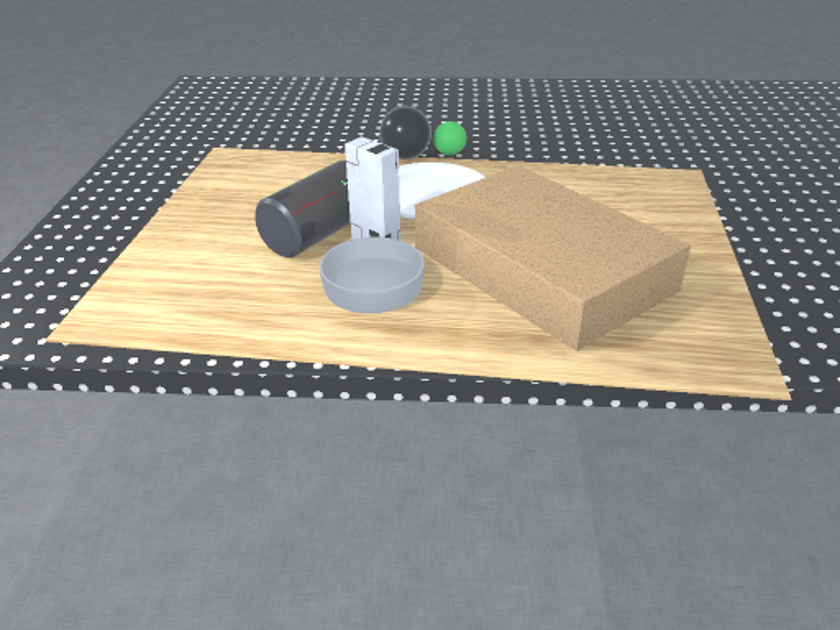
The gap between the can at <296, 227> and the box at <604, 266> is 7.0 centimetres.
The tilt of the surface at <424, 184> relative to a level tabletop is 0 degrees.
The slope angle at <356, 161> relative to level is 90 degrees.
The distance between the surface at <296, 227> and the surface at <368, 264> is 8.2 centimetres.
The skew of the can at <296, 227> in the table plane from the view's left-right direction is 53 degrees.
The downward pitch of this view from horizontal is 36 degrees.
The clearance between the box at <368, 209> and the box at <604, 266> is 1.5 centimetres.
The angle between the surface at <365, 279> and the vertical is 90 degrees.
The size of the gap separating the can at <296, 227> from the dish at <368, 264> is 3.0 centimetres.
